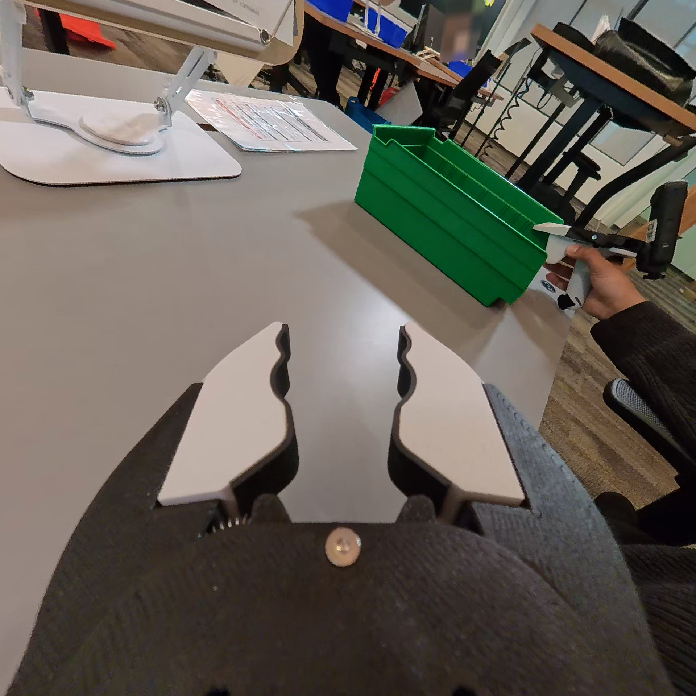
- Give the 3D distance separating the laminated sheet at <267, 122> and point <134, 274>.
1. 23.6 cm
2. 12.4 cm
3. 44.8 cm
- 3
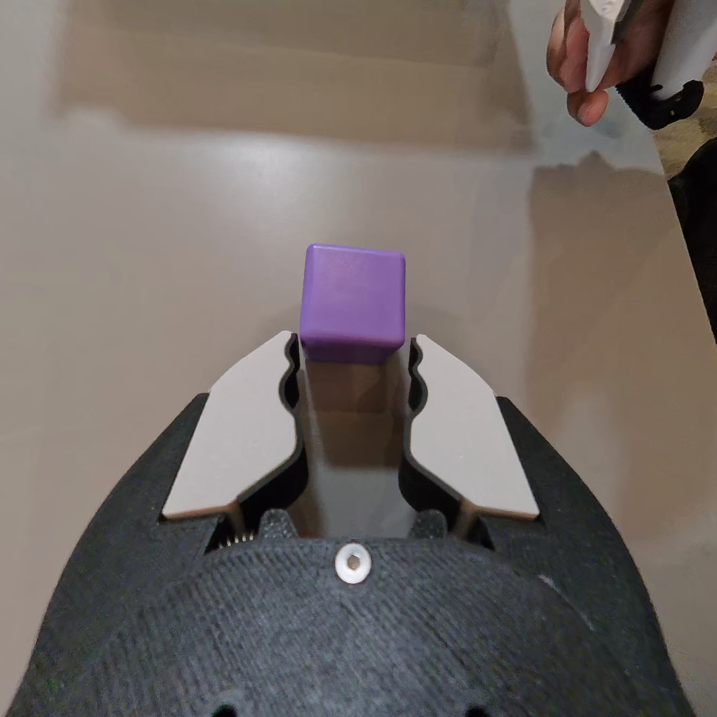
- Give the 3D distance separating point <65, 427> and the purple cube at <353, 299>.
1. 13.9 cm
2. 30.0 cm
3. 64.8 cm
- 1
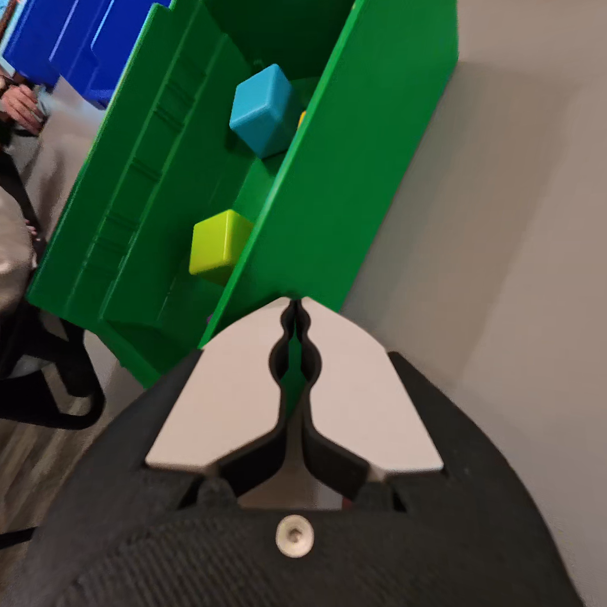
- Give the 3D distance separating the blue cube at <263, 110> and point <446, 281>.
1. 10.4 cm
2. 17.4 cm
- 2
